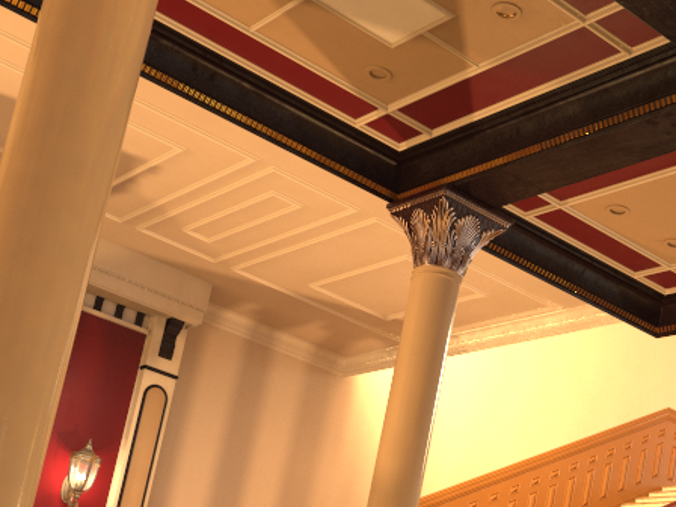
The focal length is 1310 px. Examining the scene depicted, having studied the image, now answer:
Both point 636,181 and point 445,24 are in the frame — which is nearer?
point 445,24

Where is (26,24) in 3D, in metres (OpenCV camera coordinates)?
(-2.10, -1.48, 9.37)

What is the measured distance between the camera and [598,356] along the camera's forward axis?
57.7 feet

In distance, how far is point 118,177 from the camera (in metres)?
11.5

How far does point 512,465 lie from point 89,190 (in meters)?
12.7

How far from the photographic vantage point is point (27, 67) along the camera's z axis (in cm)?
443

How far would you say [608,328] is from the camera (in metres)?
17.8

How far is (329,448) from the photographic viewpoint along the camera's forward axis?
1477 cm

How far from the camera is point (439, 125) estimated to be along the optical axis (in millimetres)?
9218

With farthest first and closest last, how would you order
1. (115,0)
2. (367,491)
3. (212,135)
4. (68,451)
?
(367,491)
(68,451)
(212,135)
(115,0)

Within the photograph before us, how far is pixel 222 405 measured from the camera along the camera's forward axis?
1407cm

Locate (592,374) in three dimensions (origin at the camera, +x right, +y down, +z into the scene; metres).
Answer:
(3.42, 1.61, 17.47)

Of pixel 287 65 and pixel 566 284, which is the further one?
pixel 566 284

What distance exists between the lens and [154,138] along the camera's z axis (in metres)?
10.5

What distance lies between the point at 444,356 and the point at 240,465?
17.6ft

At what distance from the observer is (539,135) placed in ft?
28.3

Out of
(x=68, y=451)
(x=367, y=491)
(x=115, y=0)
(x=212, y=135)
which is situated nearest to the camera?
(x=115, y=0)

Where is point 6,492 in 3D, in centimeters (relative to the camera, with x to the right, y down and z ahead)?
(-98, 71, 391)

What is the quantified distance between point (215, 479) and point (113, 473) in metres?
1.31

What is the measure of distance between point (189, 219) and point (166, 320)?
1773mm

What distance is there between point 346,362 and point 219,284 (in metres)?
2.22

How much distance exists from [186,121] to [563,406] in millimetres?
8489

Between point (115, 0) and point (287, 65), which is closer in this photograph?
point (115, 0)
